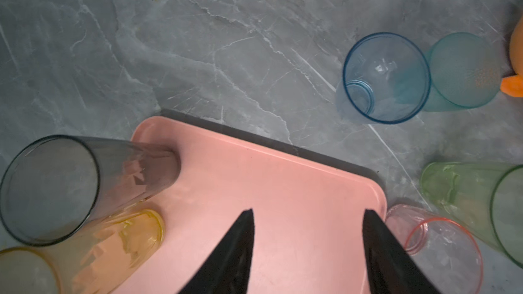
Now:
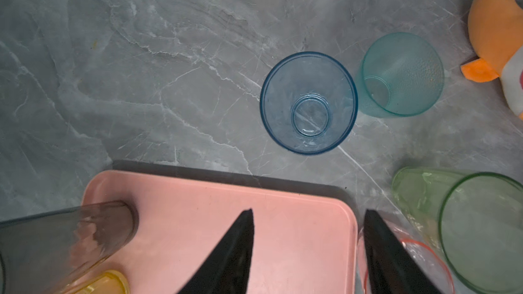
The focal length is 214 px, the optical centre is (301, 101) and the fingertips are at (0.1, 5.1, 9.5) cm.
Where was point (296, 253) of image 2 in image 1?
[325, 223]
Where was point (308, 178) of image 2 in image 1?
[344, 156]
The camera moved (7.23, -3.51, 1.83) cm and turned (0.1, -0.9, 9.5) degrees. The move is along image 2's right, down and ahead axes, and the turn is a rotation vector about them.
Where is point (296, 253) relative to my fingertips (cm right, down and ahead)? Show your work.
Same point in image 1: (325, 223)
Lens distortion: small
With the camera's turn undone = (325, 223) rotated by (-0.1, 0.9, -9.5) degrees = (348, 218)
Disparity in x = 348 - 296 = 52 px
Pixels from centre = 348 - 301 = 47 px
Depth = (focal length × move right - pixels from centre × move ahead) / disparity = (214 × 7.23 - 47 × 1.83) / 52 = (1547.22 - 86.01) / 52 = 1461.21 / 52 = 28.1 cm
Right of the camera ≈ -0.7 cm
Down from the camera ≈ 18.8 cm
From the fingertips = (right, down, depth) - fingertips = (-0.7, 18.8, 28.1) - (0.1, 5.1, 9.5) = (-0.8, 13.7, 18.6) cm
Between the fingers? no
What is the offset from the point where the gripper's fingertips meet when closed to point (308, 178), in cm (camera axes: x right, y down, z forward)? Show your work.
Same point in image 1: (344, 156)
Lens distortion: small
With the camera's turn undone = (344, 156) rotated by (-0.1, 0.9, -9.5) degrees = (356, 148)
Disparity in x = 356 - 308 = 48 px
Pixels from centre = 356 - 301 = 55 px
Depth = (focal length × move right - pixels from centre × move ahead) / disparity = (214 × 7.23 - 55 × 1.83) / 48 = (1547.22 - 100.65) / 48 = 1446.57 / 48 = 30.1 cm
Right of the camera ≈ 1.0 cm
Down from the camera ≈ 10.1 cm
From the fingertips = (right, down, depth) - fingertips = (1.0, 10.1, 30.1) - (0.1, 5.1, 9.5) = (0.9, 5.0, 20.6) cm
Between the fingers? no
